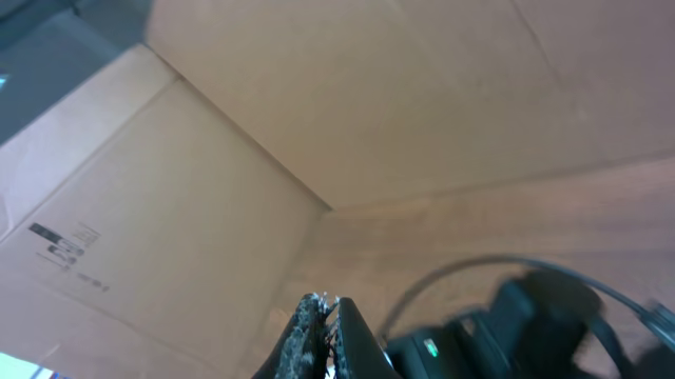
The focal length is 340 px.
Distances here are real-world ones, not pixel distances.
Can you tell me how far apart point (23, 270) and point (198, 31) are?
2.248 feet

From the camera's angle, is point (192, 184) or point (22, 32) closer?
point (192, 184)

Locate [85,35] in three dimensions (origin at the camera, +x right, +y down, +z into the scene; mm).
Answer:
(-1858, -1141, 2532)

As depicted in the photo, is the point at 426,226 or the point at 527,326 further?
the point at 426,226

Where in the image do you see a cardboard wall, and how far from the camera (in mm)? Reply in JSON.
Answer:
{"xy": [211, 158], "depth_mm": 1058}

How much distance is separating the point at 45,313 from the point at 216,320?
405 mm

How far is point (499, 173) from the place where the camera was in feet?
2.245

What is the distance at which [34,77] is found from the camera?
2332 mm

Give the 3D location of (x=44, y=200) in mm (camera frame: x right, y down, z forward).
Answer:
(-702, 32, 821)

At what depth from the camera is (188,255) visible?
38.97 inches

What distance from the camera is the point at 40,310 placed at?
2.585 ft

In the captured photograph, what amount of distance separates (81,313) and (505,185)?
1029mm

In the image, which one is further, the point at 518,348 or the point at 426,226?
the point at 426,226

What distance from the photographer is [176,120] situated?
101.4 cm

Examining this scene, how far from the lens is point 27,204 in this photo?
80.3 cm

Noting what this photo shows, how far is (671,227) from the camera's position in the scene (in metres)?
0.444

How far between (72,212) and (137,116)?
0.996 feet

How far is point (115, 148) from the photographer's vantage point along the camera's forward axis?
3.013ft
